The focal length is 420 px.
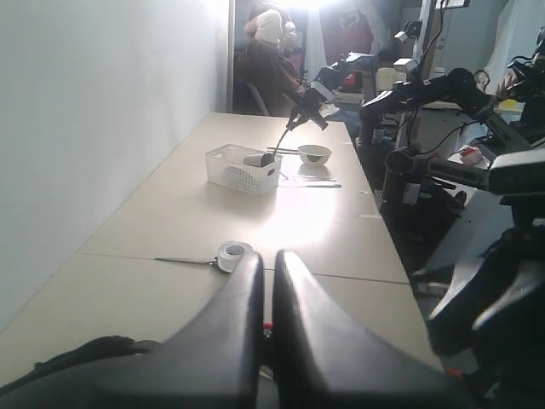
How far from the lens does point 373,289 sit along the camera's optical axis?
2.419ft

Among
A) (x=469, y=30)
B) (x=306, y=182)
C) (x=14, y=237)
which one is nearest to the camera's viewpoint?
(x=14, y=237)

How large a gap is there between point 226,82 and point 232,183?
1.11 metres

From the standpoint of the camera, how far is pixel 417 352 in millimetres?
609

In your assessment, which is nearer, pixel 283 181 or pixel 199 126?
pixel 283 181

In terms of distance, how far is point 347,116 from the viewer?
189.7 cm

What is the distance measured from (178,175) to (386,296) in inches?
25.96

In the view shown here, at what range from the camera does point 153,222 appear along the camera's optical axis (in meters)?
0.90

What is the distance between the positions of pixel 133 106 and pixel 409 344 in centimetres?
76.5

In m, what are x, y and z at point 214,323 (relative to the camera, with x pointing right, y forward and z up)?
(-0.010, 0.077, -0.025)

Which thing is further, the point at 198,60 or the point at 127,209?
the point at 198,60

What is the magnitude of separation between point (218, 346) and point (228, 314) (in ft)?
0.04

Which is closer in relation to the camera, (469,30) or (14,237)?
(14,237)

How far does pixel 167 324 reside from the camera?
0.62 meters

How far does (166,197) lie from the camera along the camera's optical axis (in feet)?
3.34

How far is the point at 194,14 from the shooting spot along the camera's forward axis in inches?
55.60

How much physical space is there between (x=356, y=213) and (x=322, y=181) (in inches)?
7.61

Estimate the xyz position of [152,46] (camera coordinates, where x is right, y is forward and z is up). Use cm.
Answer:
(-29.8, 106.5, 35.3)

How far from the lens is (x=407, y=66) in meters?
0.99

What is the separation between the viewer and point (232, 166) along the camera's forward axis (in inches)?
42.68

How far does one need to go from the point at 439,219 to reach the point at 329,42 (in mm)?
2337

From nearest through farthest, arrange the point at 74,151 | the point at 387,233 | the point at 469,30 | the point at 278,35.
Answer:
the point at 74,151 → the point at 387,233 → the point at 278,35 → the point at 469,30

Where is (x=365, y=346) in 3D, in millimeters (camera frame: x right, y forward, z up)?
(16, 69, -26)
